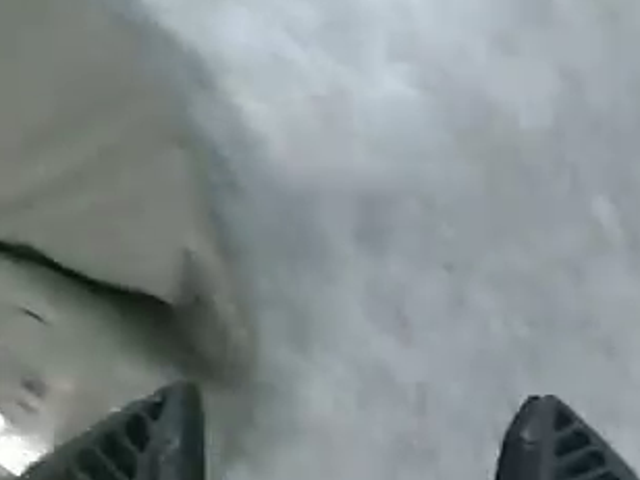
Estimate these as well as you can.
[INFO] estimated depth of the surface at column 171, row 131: 17.1 centimetres
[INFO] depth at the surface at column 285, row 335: 18.9 centimetres
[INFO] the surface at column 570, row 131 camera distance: 19.5 centimetres
